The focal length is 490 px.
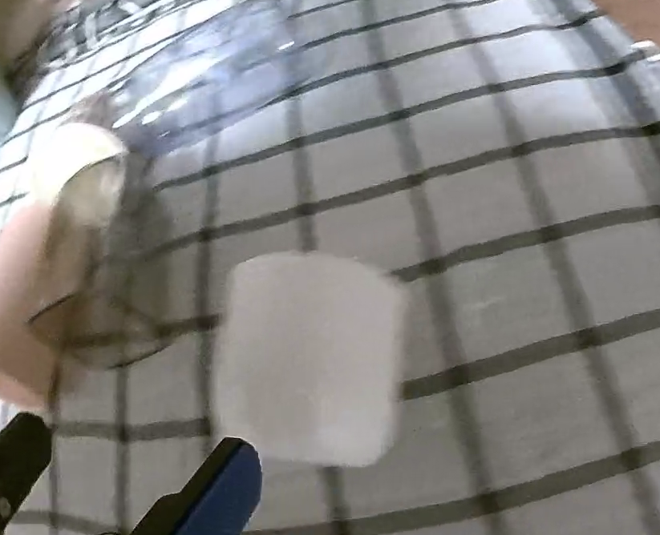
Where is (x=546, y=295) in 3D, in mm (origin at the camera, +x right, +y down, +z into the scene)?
(91, 12, 194)

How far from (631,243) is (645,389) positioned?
0.070 meters

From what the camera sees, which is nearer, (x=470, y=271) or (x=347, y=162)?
(x=470, y=271)

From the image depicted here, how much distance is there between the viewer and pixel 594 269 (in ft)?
0.632

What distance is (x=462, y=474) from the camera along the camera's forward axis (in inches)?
6.72

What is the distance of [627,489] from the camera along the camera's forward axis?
5.71 inches

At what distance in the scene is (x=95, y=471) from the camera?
0.226 meters

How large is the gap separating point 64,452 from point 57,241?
0.388 feet

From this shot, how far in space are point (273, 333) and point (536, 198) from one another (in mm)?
141

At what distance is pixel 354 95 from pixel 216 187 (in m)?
0.100

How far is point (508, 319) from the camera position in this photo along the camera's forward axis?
0.195 meters

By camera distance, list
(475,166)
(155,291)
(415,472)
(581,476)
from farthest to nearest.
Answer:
(155,291), (475,166), (415,472), (581,476)

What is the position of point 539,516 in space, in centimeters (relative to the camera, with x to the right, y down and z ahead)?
(7.3, 9.2, 15.3)

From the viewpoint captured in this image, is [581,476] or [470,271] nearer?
[581,476]

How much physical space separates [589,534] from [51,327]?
0.284m

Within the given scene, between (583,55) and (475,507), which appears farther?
(583,55)

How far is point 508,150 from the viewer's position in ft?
0.785

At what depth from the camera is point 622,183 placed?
20.8cm

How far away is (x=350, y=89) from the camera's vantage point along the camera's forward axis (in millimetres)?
301

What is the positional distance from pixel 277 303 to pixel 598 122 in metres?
0.196

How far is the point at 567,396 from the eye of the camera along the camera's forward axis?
0.171m

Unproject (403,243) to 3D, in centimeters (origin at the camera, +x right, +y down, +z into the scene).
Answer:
(3.4, -1.1, 23.0)

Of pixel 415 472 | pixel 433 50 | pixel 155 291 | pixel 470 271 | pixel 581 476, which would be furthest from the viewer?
pixel 433 50
